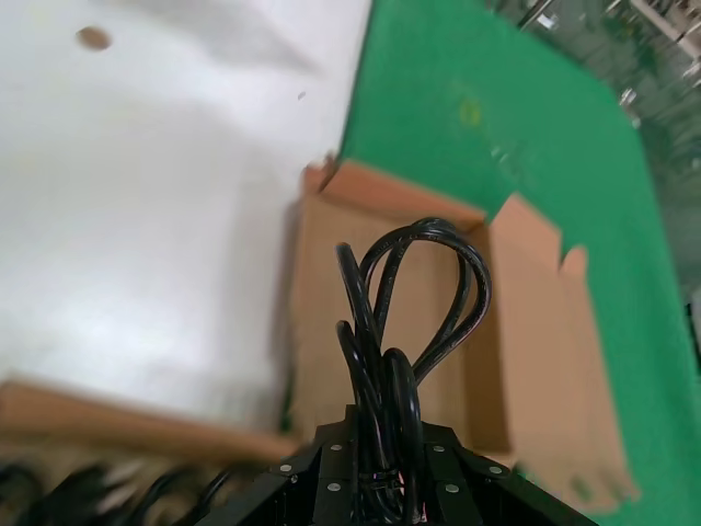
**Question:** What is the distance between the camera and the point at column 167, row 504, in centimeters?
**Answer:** roughly 27.1 cm

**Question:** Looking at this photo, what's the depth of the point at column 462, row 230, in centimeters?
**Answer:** roughly 47.2 cm

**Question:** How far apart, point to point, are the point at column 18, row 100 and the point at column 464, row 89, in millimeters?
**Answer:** roughly 538 mm

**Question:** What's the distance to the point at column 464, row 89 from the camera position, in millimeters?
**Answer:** roughly 631 mm

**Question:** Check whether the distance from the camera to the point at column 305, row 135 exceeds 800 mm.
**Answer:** no

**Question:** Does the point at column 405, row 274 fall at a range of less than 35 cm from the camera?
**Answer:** no

